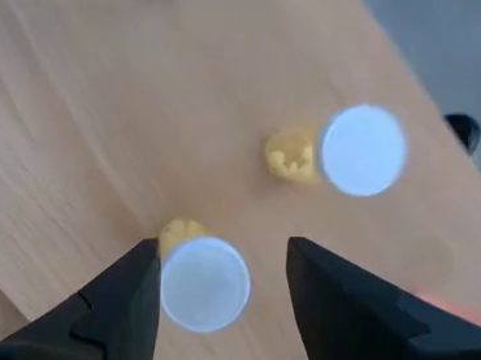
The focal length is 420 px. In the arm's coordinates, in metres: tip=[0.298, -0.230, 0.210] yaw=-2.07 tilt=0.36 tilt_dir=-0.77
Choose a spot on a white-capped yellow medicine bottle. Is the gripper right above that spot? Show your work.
White-capped yellow medicine bottle: at (202, 278)
Where the gripper would land: (226, 248)
Gap right in the image ≈ -0.007 m
Gap up in the image ≈ -0.008 m
Image right, in the arm's axes = (cos(yaw), sin(yaw)) = (cos(-2.07), sin(-2.07)) = (-0.479, -0.878)
Image up, in the arm's axes = (-sin(yaw), cos(yaw)) = (0.878, -0.479)
Move = gap right · image right + gap up · image up = -0.007 · (-0.479, -0.878) + (-0.008) · (0.878, -0.479) = (-0.004, 0.010) m
New position = tip + move = (0.298, -0.230) + (-0.004, 0.010) = (0.294, -0.220) m
Length of the move = √((-0.004)² + 0.010²) = 0.011 m
Lined up (within 0.02 m)? 0.011 < 0.02, so yes
